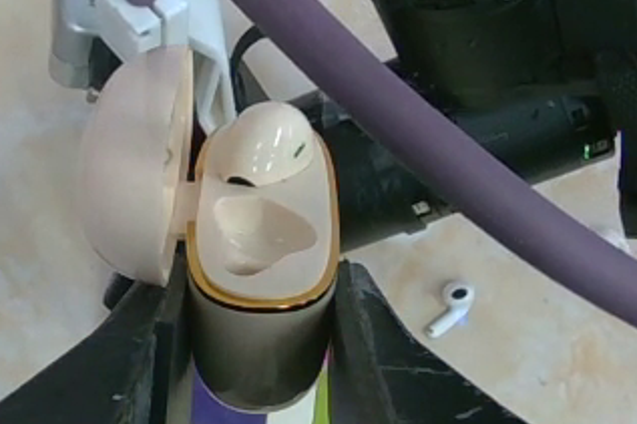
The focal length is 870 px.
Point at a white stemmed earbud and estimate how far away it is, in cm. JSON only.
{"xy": [264, 147], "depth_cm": 12.9}
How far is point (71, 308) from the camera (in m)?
0.37
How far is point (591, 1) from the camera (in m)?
0.20
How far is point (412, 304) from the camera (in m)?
0.41
